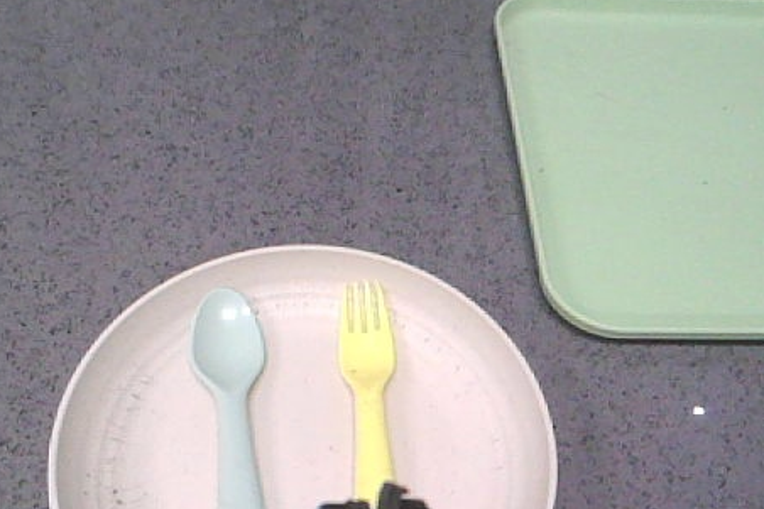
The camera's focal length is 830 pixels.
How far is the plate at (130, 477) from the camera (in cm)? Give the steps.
True size ≈ 19.8 cm
Edge pixels: (51, 498), (540, 390)
Size in the image = √((540 - 51)² + (498 - 390)²) = 501 px
Depth = focal length × true size / size in the image = 830 × 19.8 / 501 = 32.8 cm
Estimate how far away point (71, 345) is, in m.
0.38
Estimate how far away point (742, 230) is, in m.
0.44
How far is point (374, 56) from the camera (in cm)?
50.2
